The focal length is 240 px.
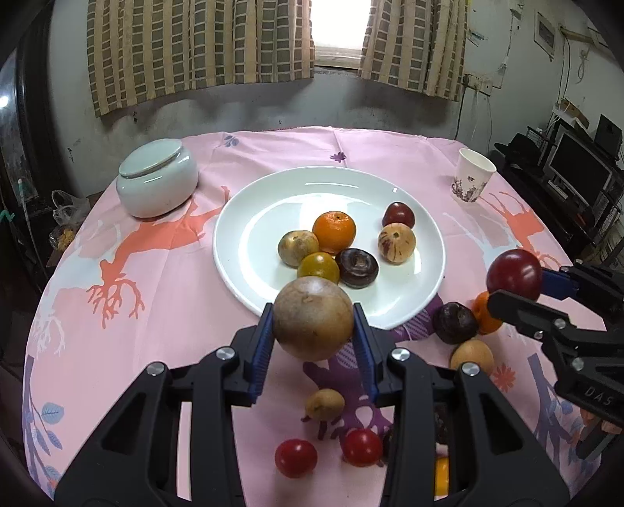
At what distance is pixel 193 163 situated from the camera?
0.318 meters

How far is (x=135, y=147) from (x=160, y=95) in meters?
0.285

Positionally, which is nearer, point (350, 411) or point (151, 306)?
point (350, 411)

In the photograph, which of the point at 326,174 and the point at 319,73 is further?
the point at 319,73

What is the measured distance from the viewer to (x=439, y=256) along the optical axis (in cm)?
23.0

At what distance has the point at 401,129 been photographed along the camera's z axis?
0.953 metres

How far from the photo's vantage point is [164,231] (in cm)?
27.7

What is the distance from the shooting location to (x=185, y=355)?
0.175 metres

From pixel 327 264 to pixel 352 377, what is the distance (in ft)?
0.328

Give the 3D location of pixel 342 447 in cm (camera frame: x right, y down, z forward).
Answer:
(2.3, 15.3, 13.5)

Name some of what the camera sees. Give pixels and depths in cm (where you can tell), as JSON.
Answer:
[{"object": "paper cup", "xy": [472, 180], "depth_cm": 31.2}, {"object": "white plate", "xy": [249, 218], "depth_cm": 28.5}, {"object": "round brown fruit", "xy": [314, 318], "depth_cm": 9.7}, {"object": "monitor", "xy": [577, 168]}, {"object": "pale lidded jar", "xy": [156, 183], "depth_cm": 26.5}]

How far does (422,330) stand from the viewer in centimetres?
20.6

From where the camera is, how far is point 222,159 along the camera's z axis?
15.45 inches

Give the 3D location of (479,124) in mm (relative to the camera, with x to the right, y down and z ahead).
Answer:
(884, -647, 908)

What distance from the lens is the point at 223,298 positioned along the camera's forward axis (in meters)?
0.218

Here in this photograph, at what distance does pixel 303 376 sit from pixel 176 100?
3.365 ft

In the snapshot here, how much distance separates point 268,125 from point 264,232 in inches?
30.92

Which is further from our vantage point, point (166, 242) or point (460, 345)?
point (166, 242)
